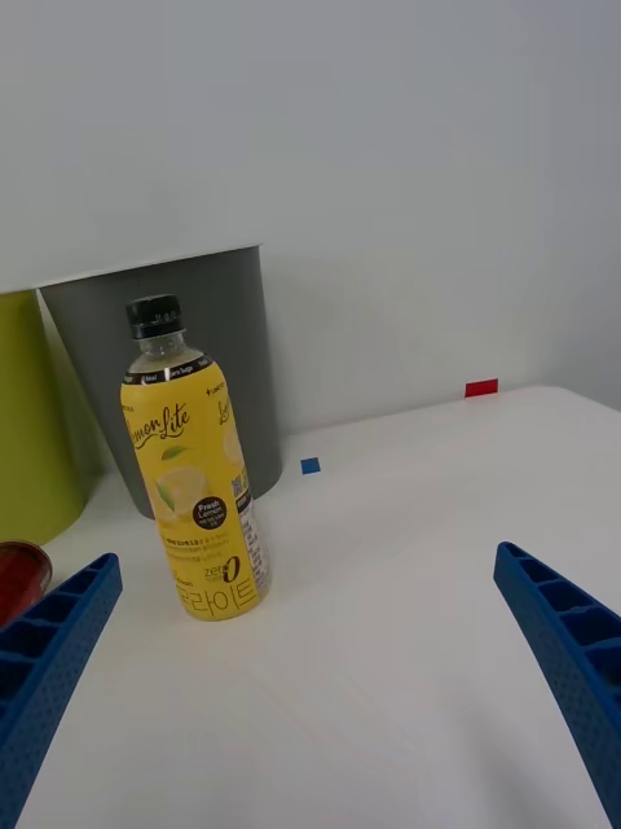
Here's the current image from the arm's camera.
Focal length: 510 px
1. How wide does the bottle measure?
around 0.060 m
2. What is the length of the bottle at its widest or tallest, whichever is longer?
around 0.207 m
